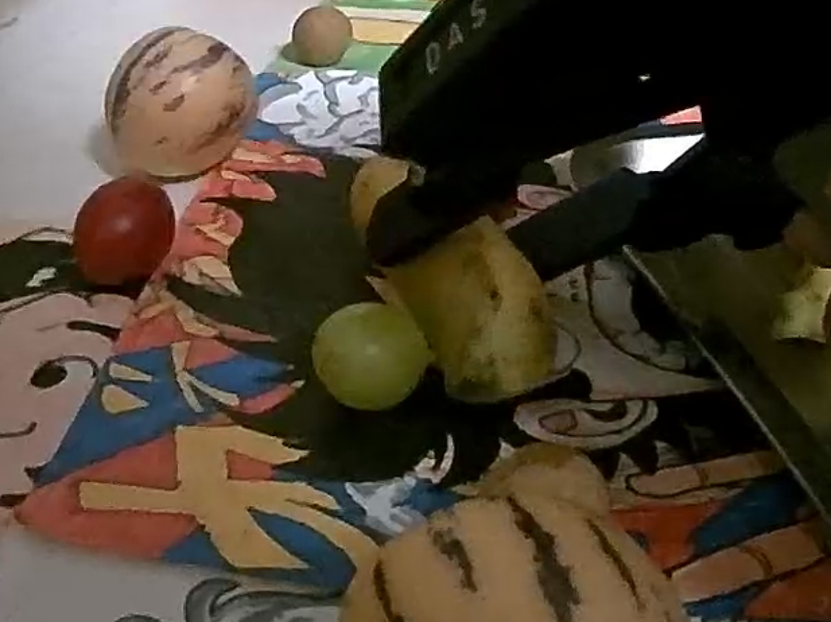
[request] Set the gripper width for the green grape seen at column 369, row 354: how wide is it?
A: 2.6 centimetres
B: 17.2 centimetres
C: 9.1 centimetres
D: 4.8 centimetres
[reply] A
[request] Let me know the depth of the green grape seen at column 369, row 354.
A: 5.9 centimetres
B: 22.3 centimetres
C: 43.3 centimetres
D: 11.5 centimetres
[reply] B
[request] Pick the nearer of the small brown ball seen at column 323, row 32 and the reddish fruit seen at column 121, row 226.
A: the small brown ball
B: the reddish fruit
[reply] B
